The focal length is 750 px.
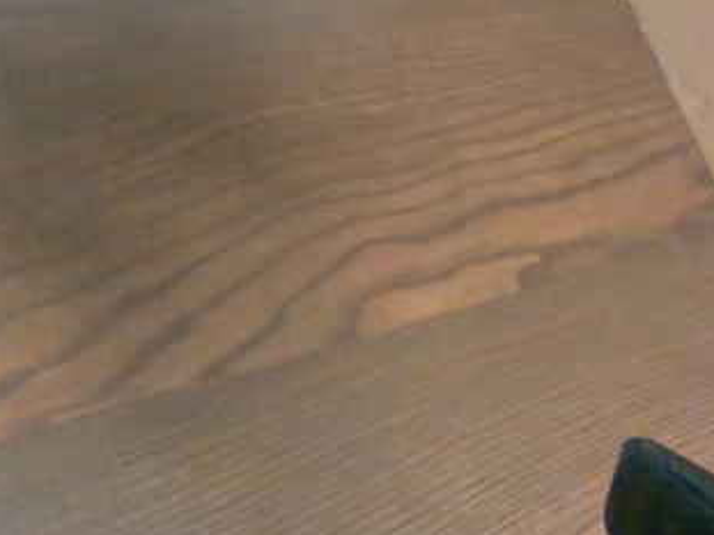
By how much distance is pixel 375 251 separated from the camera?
38.2 centimetres

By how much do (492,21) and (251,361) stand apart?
26.9 cm

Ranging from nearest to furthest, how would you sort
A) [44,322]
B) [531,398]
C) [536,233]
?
1. [44,322]
2. [531,398]
3. [536,233]

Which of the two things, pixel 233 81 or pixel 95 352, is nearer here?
pixel 95 352

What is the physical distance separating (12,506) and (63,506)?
1.9cm

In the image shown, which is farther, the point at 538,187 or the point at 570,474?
the point at 538,187

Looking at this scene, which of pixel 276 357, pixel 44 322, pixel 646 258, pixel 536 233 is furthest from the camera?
pixel 646 258

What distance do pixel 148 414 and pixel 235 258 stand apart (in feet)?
0.270

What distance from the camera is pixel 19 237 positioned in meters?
0.304

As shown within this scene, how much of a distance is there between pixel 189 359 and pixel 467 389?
14.1 cm

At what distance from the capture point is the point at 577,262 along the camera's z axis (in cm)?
44.0

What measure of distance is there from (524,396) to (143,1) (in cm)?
28.0

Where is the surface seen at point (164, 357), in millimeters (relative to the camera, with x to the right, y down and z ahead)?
(-84, 39, 318)

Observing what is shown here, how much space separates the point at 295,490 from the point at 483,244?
0.167m

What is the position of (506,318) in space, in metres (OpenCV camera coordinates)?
(0.075, 0.026, 0.406)

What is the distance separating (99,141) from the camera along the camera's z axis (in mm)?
332

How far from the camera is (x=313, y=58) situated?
0.401 m

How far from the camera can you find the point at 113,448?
0.978 ft

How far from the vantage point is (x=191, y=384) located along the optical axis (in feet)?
1.052

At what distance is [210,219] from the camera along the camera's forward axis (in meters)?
0.346

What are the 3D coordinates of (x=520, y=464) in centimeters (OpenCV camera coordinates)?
(7.7, 9.5, 38.4)

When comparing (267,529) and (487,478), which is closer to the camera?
(267,529)

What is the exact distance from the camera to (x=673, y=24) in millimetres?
515
